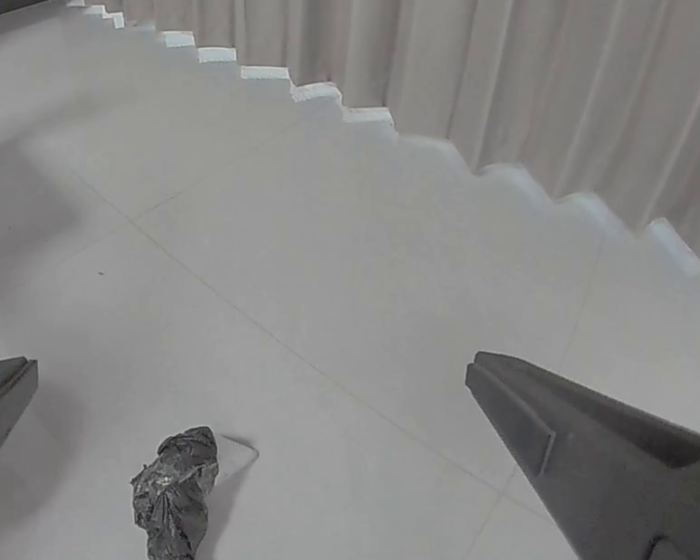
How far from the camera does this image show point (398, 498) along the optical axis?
2.077 feet

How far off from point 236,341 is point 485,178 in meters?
0.713

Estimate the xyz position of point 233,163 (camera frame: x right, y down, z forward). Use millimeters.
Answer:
(-270, -266, 1050)

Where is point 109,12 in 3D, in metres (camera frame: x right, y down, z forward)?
(-1.021, -1.114, 1.594)

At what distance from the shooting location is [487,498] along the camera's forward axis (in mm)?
645

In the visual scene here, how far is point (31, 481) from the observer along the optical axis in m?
0.542

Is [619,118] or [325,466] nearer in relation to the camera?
[325,466]

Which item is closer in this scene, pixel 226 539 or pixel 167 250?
pixel 226 539

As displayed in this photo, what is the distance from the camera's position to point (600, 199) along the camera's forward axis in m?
1.079

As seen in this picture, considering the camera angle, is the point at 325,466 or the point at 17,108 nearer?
the point at 325,466

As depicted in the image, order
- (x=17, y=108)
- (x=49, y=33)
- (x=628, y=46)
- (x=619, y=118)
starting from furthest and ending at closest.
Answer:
(x=49, y=33), (x=17, y=108), (x=619, y=118), (x=628, y=46)

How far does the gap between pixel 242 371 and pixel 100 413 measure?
216 mm

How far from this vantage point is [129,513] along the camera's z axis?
21.80 inches

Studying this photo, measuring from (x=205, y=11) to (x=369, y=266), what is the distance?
1085 millimetres

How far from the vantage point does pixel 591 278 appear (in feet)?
3.078

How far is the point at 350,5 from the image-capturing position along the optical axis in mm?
1068

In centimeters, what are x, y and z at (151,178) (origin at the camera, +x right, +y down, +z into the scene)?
(-44.4, -21.4, 97.5)

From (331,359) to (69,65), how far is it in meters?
1.384

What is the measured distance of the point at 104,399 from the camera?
64.3cm

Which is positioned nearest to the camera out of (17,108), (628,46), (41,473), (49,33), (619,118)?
(41,473)

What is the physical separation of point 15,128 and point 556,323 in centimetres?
137.1

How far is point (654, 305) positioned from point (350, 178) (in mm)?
692

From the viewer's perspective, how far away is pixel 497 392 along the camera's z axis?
0.103 meters
